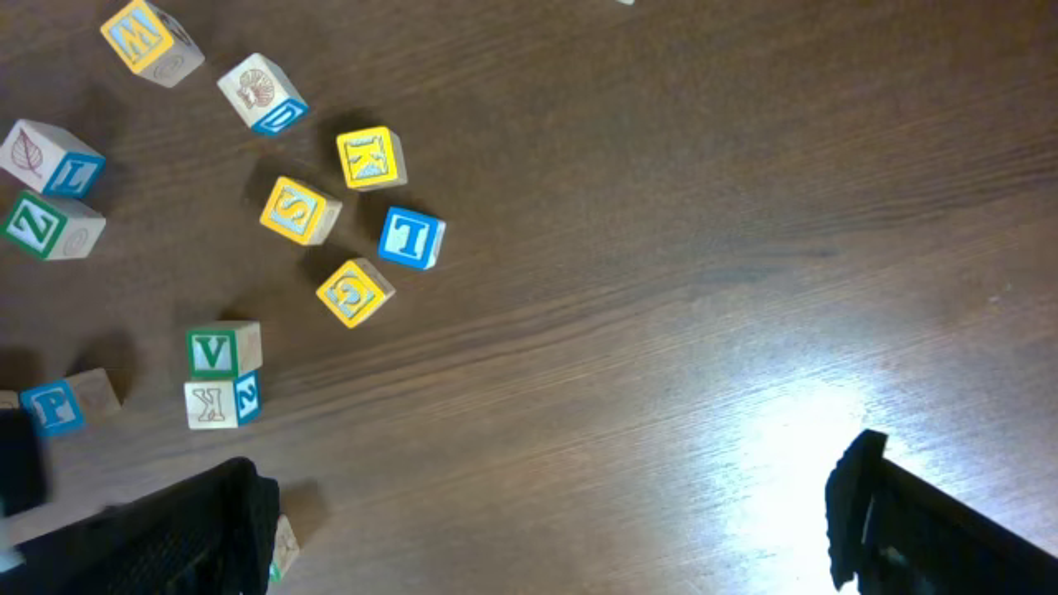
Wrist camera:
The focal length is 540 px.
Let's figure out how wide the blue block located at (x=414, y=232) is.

Approx. 0.033 m

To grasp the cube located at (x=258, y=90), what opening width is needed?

Approx. 0.034 m

